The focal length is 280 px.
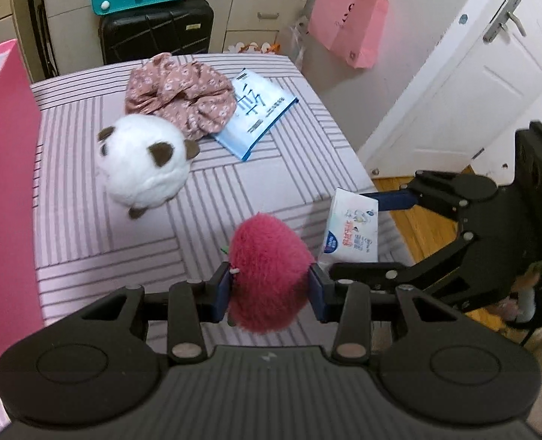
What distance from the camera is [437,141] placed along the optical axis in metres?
1.028

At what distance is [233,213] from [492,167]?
1.661 metres

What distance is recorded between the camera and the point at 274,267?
0.133 meters

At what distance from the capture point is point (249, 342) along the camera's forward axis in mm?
198

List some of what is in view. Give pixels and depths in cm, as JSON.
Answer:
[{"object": "fluffy red plush ball", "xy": [268, 269], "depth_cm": 13.3}, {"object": "blue-edged wipes pack", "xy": [254, 111], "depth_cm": 28.5}, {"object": "white panda plush", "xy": [144, 164], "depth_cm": 17.2}, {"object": "white door", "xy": [470, 85], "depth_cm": 70.5}, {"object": "striped table", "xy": [113, 231], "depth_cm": 20.3}, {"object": "pink floral cloth", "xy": [185, 92], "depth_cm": 21.3}]

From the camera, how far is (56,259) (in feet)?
0.579

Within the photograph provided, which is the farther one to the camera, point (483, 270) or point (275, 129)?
point (275, 129)

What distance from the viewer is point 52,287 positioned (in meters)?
0.166

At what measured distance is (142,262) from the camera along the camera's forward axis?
7.88 inches

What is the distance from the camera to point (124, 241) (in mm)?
203

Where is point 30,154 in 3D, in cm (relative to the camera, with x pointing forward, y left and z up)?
(18.9, 23.1, 5.9)

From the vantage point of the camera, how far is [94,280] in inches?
7.15

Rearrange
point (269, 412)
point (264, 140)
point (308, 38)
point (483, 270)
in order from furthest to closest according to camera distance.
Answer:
point (308, 38)
point (264, 140)
point (483, 270)
point (269, 412)

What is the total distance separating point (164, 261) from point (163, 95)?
5.48 inches

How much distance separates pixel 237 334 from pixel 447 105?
1018 millimetres

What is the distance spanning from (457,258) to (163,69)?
0.270 m

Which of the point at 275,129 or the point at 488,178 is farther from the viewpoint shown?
the point at 275,129

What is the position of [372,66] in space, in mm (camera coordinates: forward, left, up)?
(769, -333, 492)
